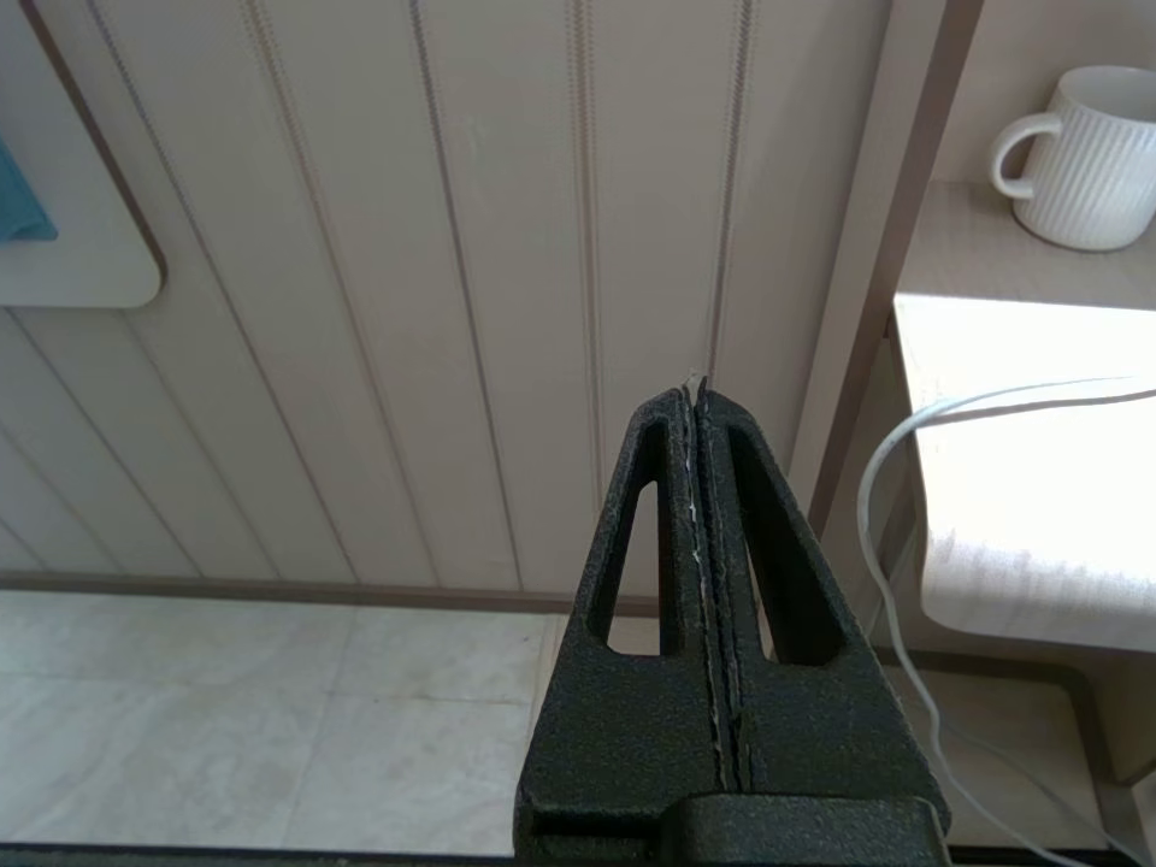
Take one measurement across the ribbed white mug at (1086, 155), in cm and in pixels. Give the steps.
Physical span ≈ 12.6 cm
Edge pixels: (1041, 236), (1136, 68)
Apparent span = √((1136 - 1041)² + (236 - 68)²) = 193 px
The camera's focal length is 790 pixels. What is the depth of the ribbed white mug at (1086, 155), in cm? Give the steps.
Distance = focal length × physical span / apparent span = 790 × 12.6 / 193 = 51.6 cm
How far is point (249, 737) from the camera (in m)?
1.074
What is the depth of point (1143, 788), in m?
1.011
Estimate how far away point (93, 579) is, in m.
1.229
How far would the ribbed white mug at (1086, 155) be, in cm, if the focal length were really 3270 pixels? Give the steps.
Distance = focal length × physical span / apparent span = 3270 × 12.6 / 193 = 213.5 cm
